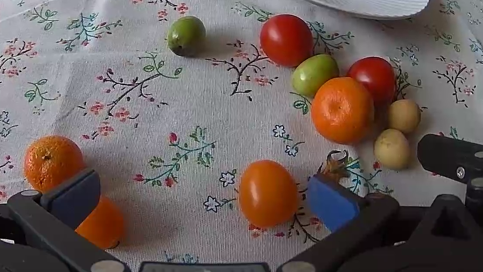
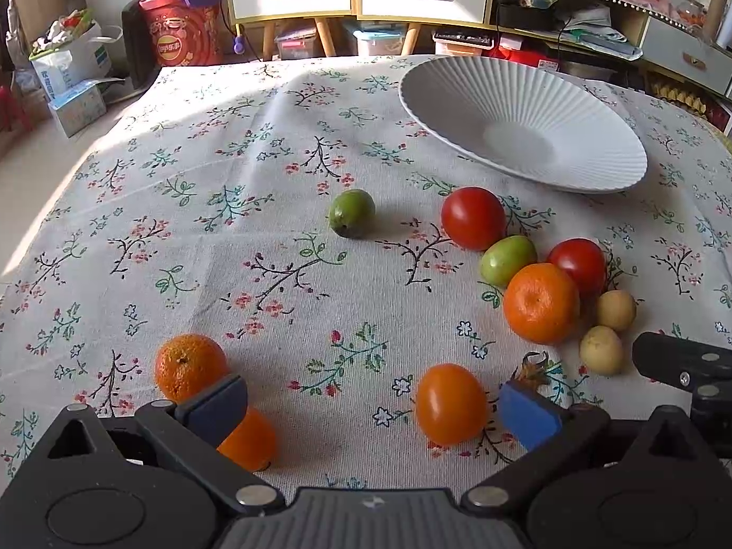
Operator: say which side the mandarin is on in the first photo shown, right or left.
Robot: left
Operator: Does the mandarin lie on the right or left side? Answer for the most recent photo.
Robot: left
